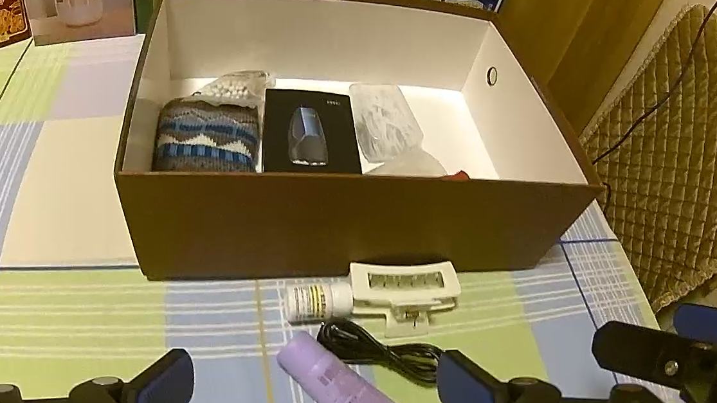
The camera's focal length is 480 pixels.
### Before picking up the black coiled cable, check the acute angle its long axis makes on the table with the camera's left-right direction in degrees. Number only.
15

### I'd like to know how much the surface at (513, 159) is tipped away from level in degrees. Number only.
90

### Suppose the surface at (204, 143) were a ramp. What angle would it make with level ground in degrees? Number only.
4

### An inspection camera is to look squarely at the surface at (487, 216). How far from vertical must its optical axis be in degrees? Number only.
90

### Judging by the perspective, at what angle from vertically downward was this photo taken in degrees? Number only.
41

